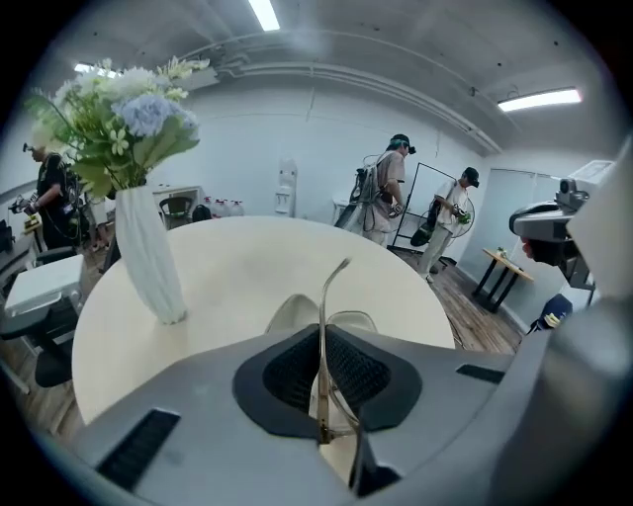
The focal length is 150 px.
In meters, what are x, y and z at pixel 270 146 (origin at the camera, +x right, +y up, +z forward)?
(-0.805, 1.770, 2.125)

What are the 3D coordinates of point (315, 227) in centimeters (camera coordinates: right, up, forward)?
(-1.9, 12.7, 75.9)

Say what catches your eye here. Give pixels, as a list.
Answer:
- glasses (321, 380)
- case (290, 312)
- vase (144, 251)

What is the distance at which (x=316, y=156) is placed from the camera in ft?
7.226

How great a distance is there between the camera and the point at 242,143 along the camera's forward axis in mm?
2080

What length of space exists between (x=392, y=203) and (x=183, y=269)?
1396 mm

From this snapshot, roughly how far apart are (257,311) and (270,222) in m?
0.565

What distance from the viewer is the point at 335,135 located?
205.8cm

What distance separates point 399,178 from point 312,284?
1.232m

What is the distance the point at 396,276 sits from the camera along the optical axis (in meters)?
0.422

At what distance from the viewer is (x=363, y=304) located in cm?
29.8

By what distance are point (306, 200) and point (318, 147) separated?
35.73 inches

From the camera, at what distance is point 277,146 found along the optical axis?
2.127m

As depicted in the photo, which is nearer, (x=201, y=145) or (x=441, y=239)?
(x=441, y=239)

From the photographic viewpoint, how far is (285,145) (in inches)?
83.60

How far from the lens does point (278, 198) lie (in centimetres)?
231.4

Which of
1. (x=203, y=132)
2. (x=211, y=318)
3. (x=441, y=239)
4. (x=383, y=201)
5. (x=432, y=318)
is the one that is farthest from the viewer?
(x=203, y=132)
